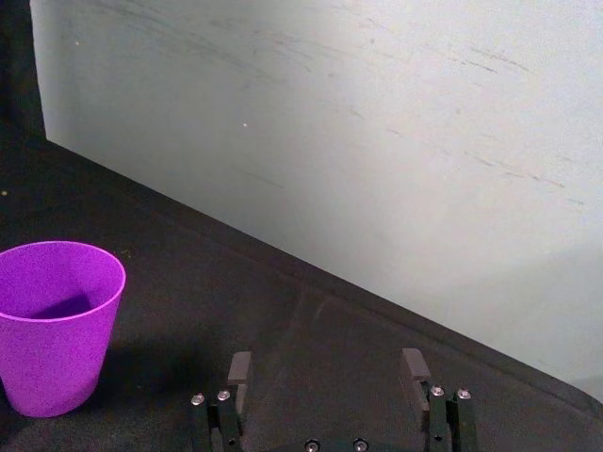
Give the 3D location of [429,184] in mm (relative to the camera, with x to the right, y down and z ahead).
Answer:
(226, -75, 652)

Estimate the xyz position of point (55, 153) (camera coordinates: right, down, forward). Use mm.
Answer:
(-309, -91, 462)

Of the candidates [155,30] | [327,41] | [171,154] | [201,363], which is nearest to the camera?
[201,363]

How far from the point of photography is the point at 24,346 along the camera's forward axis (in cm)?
16.1

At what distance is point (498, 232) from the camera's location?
25.37 inches

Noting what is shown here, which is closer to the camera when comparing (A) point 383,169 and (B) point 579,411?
(B) point 579,411

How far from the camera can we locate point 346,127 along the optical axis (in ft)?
2.170

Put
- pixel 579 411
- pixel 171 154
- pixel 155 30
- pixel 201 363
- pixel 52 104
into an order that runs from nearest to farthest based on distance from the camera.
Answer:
pixel 201 363 → pixel 579 411 → pixel 155 30 → pixel 171 154 → pixel 52 104

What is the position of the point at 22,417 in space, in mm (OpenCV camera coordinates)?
(-167, 115, 221)

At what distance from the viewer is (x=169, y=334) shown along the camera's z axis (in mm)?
304

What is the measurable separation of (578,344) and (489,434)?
0.496 metres

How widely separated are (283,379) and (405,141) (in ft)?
1.553

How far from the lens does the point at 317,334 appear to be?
35.2 centimetres

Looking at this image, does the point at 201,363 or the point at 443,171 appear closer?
the point at 201,363

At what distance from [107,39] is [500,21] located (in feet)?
2.365

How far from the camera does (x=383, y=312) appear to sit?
1.319 feet

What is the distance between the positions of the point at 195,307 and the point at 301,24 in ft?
1.687

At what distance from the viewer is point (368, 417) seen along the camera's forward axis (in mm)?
302

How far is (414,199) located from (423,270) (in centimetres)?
14.6

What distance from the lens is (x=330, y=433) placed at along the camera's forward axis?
28.1 centimetres

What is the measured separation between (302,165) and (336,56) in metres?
0.201

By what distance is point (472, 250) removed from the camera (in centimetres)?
67.0

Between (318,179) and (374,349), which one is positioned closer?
(374,349)
